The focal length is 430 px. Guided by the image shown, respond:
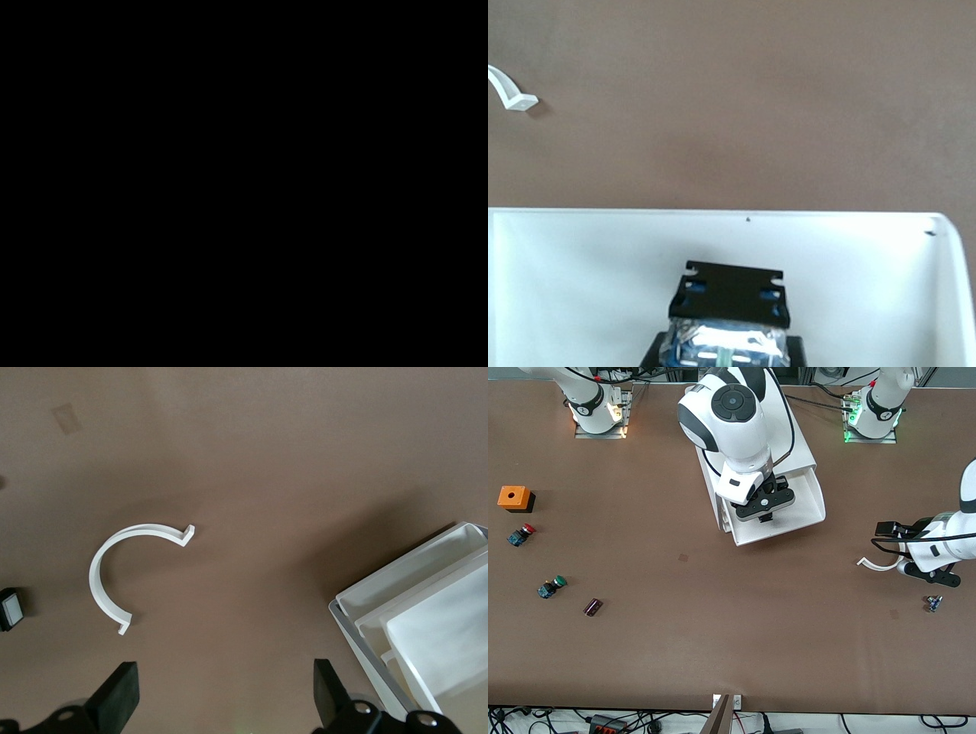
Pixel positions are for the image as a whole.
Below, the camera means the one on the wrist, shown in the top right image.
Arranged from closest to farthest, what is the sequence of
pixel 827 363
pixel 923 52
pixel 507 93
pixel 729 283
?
pixel 729 283, pixel 827 363, pixel 923 52, pixel 507 93

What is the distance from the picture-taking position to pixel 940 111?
39.6 centimetres

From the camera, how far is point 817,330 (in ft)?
0.73

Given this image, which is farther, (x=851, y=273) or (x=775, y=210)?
(x=775, y=210)

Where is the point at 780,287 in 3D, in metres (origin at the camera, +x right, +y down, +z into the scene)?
(0.016, 0.033, 0.138)

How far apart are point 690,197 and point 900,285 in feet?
0.92

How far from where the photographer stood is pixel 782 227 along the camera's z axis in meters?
0.22

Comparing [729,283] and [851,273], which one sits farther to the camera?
[851,273]

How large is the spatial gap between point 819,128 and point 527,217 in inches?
10.84

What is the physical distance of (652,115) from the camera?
467 millimetres

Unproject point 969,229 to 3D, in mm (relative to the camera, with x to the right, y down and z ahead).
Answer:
(223, 43, 390)

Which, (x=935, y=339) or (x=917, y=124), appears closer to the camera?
(x=935, y=339)

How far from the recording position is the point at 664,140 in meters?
0.46

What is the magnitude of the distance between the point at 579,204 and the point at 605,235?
262 millimetres

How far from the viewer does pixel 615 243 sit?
243 mm

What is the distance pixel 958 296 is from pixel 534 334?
235mm

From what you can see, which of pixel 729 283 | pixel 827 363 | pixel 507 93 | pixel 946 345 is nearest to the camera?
pixel 729 283

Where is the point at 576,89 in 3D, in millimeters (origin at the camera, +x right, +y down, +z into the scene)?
(-169, -103, 488)

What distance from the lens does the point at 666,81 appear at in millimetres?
463

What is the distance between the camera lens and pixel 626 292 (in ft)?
0.81

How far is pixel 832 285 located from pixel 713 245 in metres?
0.07

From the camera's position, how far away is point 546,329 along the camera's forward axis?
0.26 m

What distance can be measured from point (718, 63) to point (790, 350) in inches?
14.11
